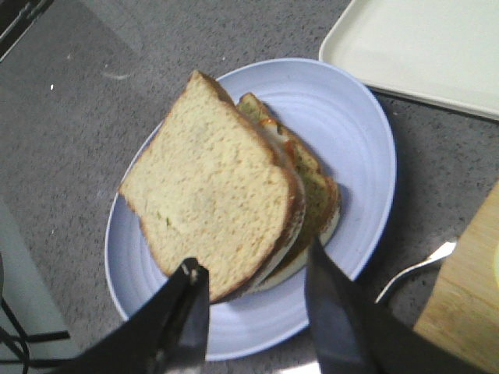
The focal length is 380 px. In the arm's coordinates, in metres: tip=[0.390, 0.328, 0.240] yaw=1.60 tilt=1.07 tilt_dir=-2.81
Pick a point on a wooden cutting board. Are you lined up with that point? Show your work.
Wooden cutting board: pixel (460, 315)
Going straight down, the gripper lands at: (361, 353)
Gap right in the picture ≈ 0.049 m
Gap up in the picture ≈ 0.010 m
Picture right, in the arm's axes = (cos(yaw), sin(yaw)) = (cos(1.60), sin(1.60)) = (-0.029, 1.000)
Picture up, in the arm's axes = (-sin(yaw), cos(yaw)) = (-1.000, -0.029)
Move = gap right × picture right + gap up × picture up = 0.049 × (-0.029, 1.000) + 0.010 × (-1.000, -0.029) = (-0.011, 0.049) m
Target = tip + move = (0.390, 0.328) + (-0.011, 0.049) = (0.379, 0.377) m
Distance to move = √((-0.011)² + 0.049²) = 0.050 m
Lined up (within 0.02 m)? 0.050 ≥ 0.02, so no
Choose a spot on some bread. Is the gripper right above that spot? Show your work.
Bread: pixel (214, 192)
Going straight down, the gripper lands at: (361, 353)
Gap right in the picture ≈ -0.061 m
Gap up in the picture ≈ 0.090 m
Picture right, in the arm's axes = (cos(yaw), sin(yaw)) = (cos(1.60), sin(1.60)) = (-0.029, 1.000)
Picture up, in the arm's axes = (-sin(yaw), cos(yaw)) = (-1.000, -0.029)
Move = gap right × picture right + gap up × picture up = -0.061 × (-0.029, 1.000) + 0.090 × (-1.000, -0.029) = (-0.088, -0.064) m
Target = tip + move = (0.390, 0.328) + (-0.088, -0.064) = (0.302, 0.264) m
Distance to move = √((-0.088)² + (-0.064)²) = 0.109 m
Lined up (within 0.02 m)? 0.109 ≥ 0.02, so no
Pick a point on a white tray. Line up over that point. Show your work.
White tray: pixel (429, 51)
Going straight down, the gripper lands at: (361, 353)
Gap right in the picture ≈ 0.082 m
Gap up in the picture ≈ 0.180 m
Picture right, in the arm's axes = (cos(yaw), sin(yaw)) = (cos(1.60), sin(1.60)) = (-0.029, 1.000)
Picture up, in the arm's axes = (-sin(yaw), cos(yaw)) = (-1.000, -0.029)
Move = gap right × picture right + gap up × picture up = 0.082 × (-0.029, 1.000) + 0.180 × (-1.000, -0.029) = (-0.182, 0.077) m
Target = tip + move = (0.390, 0.328) + (-0.182, 0.077) = (0.208, 0.405) m
Distance to move = √((-0.182)² + 0.077²) = 0.198 m
Lined up to begin with (within 0.02 m)? 0.198 ≥ 0.02, so no
